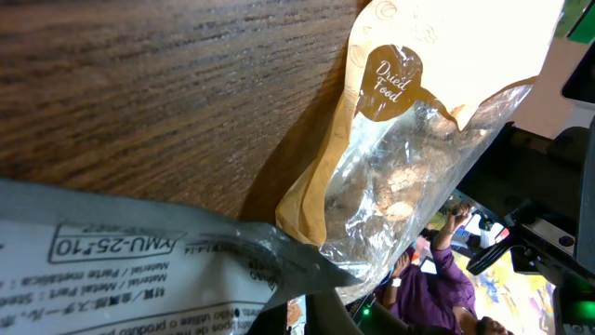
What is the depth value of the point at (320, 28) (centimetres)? 6.8 centimetres.
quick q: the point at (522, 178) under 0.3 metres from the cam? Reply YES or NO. YES.
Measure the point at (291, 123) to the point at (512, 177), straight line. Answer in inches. 6.9 inches.
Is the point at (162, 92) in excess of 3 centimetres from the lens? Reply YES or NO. YES.
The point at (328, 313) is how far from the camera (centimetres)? 6.2 centimetres.
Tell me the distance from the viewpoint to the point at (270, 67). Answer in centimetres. 6.1 centimetres.
